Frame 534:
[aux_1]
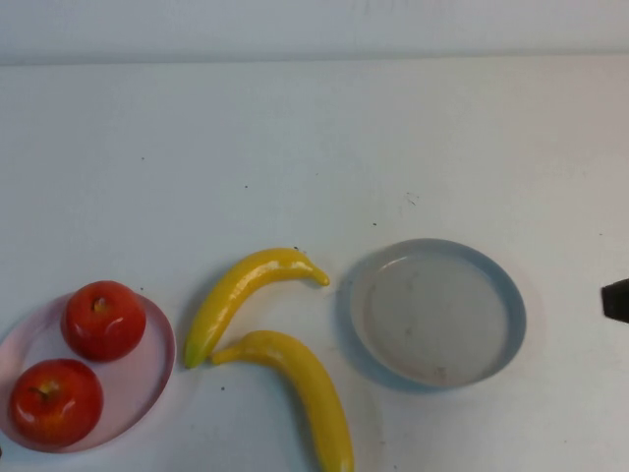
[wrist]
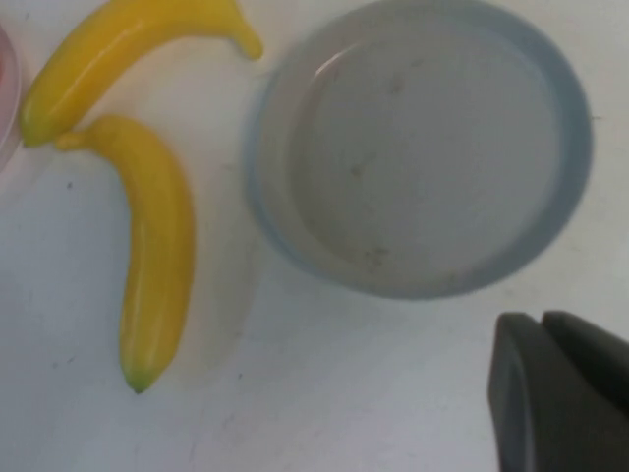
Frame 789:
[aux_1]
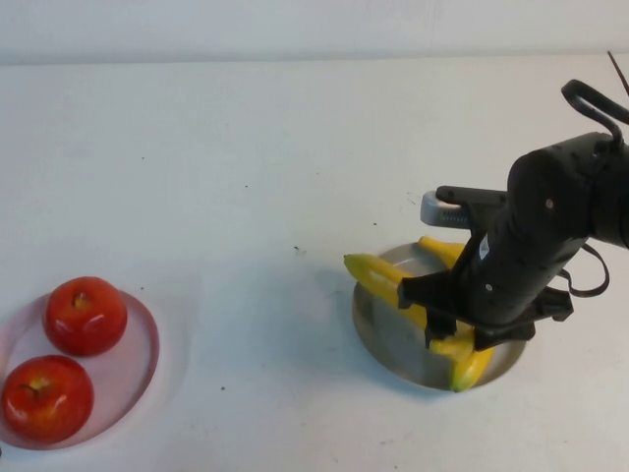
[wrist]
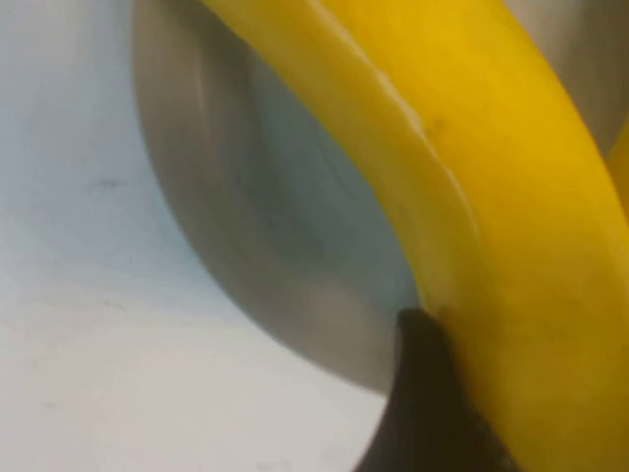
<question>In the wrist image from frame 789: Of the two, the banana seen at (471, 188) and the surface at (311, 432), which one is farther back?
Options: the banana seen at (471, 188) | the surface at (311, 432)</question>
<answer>the surface at (311, 432)</answer>
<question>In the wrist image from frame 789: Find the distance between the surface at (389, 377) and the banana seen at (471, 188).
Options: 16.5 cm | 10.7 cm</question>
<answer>10.7 cm</answer>
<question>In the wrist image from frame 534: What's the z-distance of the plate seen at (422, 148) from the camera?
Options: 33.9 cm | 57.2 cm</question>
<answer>33.9 cm</answer>
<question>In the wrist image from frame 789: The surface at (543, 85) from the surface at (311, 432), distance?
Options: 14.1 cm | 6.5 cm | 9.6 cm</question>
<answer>14.1 cm</answer>
